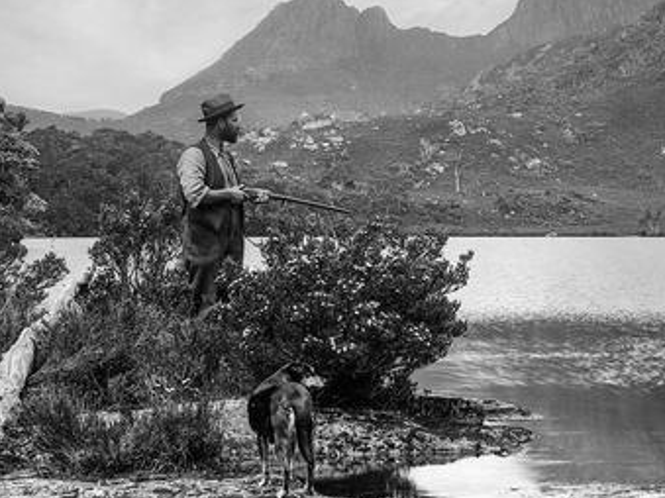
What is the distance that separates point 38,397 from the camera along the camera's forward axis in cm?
1216

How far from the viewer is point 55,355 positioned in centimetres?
1406

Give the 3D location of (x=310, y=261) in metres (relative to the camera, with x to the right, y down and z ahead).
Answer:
(-0.34, 0.21, 16.43)

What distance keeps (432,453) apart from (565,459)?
2.08 meters

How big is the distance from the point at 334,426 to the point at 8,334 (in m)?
4.70

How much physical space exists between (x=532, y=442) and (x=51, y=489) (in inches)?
342

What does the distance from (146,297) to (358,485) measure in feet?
21.3

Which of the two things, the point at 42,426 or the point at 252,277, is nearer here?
the point at 42,426

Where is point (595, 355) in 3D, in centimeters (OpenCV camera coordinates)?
(788, 322, 2971)

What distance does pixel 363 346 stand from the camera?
15654mm

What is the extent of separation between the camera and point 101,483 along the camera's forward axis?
34.9ft

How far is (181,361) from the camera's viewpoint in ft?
51.1

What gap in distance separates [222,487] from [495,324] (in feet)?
101

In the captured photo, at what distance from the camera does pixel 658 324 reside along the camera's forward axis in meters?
38.1

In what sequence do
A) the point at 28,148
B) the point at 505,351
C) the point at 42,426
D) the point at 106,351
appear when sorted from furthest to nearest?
the point at 28,148 → the point at 505,351 → the point at 106,351 → the point at 42,426

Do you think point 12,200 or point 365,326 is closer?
point 365,326

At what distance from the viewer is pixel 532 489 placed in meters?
12.6

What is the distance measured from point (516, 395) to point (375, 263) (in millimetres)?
7400

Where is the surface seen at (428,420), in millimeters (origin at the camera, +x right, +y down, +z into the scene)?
(1597, 2853, 16703)

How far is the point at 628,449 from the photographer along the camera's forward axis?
16.0 meters

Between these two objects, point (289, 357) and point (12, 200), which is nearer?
point (289, 357)

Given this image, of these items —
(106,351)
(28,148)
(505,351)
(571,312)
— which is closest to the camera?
(106,351)

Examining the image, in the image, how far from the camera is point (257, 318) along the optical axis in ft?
52.0
